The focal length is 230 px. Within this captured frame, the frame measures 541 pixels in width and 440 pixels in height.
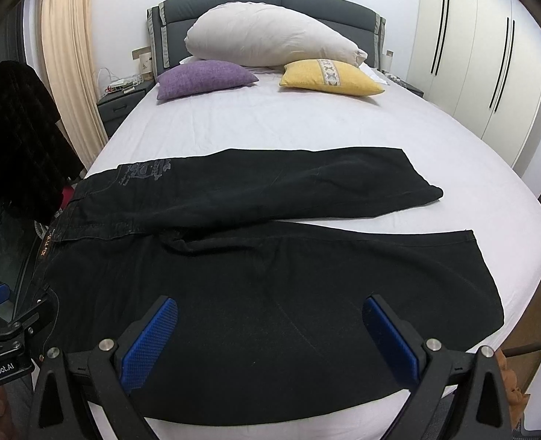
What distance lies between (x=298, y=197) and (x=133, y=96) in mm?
1705

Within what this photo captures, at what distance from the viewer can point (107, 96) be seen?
1285 millimetres

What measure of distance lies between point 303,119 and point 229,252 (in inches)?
19.95

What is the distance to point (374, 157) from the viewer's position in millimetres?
410

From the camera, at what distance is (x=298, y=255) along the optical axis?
24.5 cm

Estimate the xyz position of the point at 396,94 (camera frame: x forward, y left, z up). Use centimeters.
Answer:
(101.8, -73.0, 74.0)

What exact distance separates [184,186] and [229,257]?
0.17 metres

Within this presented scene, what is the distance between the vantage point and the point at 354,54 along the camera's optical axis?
88.3 centimetres

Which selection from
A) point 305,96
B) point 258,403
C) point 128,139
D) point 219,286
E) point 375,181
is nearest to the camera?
point 258,403

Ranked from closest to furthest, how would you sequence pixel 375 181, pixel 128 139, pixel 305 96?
pixel 375 181 → pixel 128 139 → pixel 305 96

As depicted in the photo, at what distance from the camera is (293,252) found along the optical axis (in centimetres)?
24.7

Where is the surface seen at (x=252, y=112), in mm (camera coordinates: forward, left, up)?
(626, 53, 324)

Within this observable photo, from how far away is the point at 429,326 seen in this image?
18.0 cm

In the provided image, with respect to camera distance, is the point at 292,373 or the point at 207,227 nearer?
the point at 292,373

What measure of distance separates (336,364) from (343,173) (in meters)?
0.28

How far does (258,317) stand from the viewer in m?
0.20

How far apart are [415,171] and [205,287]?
449 millimetres

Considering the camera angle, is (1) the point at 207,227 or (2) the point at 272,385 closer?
(2) the point at 272,385

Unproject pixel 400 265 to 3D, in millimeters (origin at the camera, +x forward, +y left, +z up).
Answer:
(234, -155, -53)

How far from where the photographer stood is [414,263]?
0.23m

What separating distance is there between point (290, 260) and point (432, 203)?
335mm

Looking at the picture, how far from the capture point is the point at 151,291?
20.0cm

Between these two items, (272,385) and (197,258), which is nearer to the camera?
(272,385)
